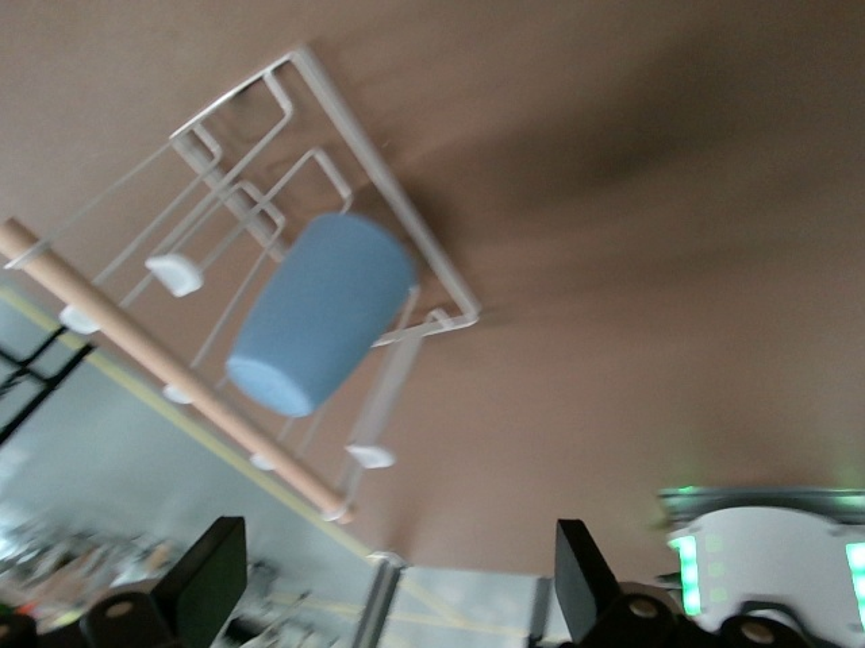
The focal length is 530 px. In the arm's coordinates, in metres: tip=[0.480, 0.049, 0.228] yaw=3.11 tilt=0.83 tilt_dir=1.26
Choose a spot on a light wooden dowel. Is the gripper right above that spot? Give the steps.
Light wooden dowel: at (46, 266)
Going straight down, the gripper lands at: (529, 148)
Offset right in the image ≈ -0.185 m
Offset up in the image ≈ 0.010 m, after correcting for the viewing angle (in raw pixels, the point is below the landing spot)
Image right, in the arm's axes = (cos(yaw), sin(yaw)) = (cos(3.11), sin(3.11)) = (-1.000, 0.032)
Image up, in the arm's axes = (-sin(yaw), cos(yaw)) = (-0.032, -1.000)
Move = offset right * image right + offset up * image up = -0.185 * (-1.000, 0.032) + 0.010 * (-0.032, -1.000) = (0.185, -0.016) m
New position = tip + move = (0.480, 0.049) + (0.185, -0.016) = (0.665, 0.033) m
Distance to move = sqrt(0.185^2 + (-0.016)^2) = 0.186 m
Lined up (within 0.02 m)? 0.186 >= 0.02, so no
